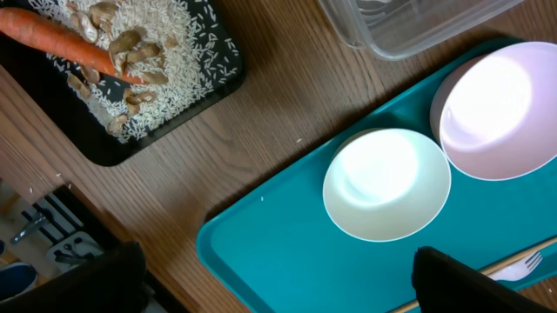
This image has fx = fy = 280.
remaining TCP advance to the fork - 18.2 centimetres
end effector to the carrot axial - 19.9 centimetres
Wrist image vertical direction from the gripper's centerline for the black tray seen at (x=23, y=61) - up
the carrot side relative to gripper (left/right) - left
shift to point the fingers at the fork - 29.7 centimetres to the right, 20.9 centimetres down
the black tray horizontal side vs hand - left
